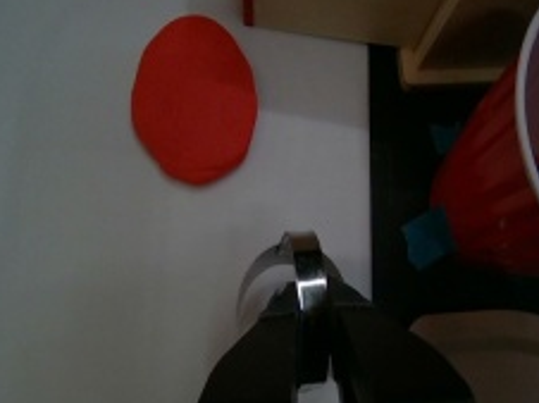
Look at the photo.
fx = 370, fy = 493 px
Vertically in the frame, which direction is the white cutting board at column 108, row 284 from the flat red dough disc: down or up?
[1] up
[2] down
[2] down
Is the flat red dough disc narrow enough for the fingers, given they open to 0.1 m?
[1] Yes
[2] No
[1] Yes
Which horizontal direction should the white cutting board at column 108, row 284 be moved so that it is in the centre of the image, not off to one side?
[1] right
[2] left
[1] right
